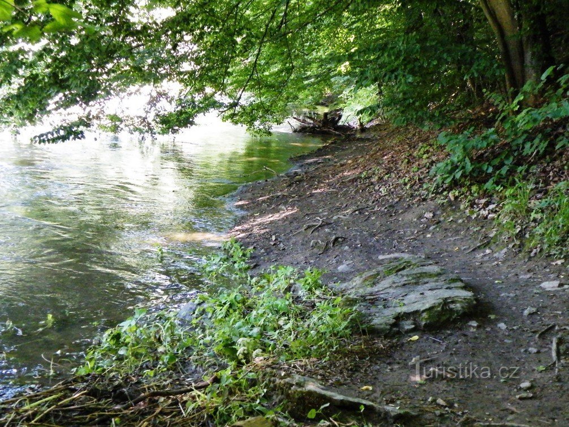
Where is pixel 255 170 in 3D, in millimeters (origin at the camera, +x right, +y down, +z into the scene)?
(-1015, -1498, 15562)

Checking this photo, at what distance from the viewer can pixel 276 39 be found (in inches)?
296

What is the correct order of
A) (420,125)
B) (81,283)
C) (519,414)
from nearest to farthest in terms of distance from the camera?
(519,414) → (81,283) → (420,125)

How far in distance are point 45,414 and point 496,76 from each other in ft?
26.8

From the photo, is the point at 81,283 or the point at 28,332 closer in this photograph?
the point at 28,332

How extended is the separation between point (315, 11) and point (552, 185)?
5.28 meters

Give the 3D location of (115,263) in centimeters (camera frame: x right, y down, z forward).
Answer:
(-265, 78, 700)

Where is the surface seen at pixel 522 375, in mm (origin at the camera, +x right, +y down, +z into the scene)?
(1643, 1121, 3086)

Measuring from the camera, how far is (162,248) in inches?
302

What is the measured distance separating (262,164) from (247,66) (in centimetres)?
677

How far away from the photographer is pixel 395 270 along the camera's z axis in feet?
16.6

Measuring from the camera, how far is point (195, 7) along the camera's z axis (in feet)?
23.1

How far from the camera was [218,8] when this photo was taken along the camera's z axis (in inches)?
317

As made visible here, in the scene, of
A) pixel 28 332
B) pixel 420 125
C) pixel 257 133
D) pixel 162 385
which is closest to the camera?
pixel 162 385

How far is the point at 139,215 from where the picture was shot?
9.76 m

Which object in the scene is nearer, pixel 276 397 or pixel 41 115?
pixel 276 397

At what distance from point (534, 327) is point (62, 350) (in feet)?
14.4

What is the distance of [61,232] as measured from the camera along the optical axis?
8.38 metres

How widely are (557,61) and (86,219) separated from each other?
31.0 ft

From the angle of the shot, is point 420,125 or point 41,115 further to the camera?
point 420,125

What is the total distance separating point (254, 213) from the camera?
988 centimetres

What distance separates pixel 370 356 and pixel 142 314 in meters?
2.21

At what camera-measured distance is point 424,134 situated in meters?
10.8
